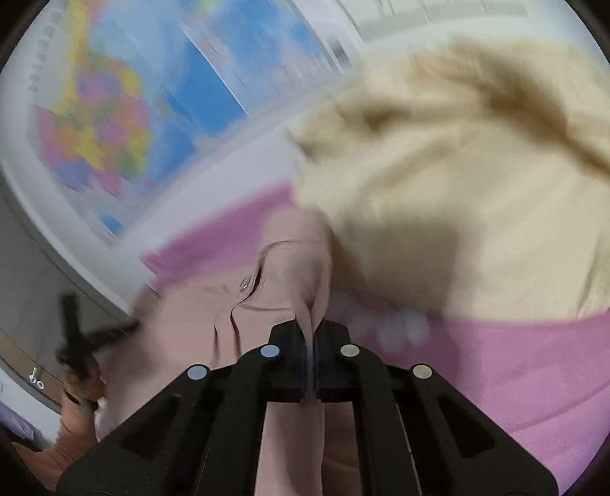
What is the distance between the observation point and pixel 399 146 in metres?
0.14

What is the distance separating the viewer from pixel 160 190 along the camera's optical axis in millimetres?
412

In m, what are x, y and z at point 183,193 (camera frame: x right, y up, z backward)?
(-0.231, 0.100, -0.407)

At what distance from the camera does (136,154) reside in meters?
0.35

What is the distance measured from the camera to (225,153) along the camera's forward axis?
0.33 metres

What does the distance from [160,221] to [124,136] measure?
0.23 meters

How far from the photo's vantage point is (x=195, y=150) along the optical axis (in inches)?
12.96

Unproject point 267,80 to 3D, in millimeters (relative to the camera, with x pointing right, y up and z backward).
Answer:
(-44, 200, -234)

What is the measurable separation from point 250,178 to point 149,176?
9.17 inches

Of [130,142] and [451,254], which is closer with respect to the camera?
[451,254]

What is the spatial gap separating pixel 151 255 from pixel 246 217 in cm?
43.3

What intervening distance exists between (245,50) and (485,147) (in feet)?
0.89

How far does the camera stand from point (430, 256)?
0.14 metres

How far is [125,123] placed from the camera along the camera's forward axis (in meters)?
0.30

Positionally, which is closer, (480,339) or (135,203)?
(480,339)

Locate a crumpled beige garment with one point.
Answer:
(457, 190)

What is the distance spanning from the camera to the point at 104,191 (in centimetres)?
45.4
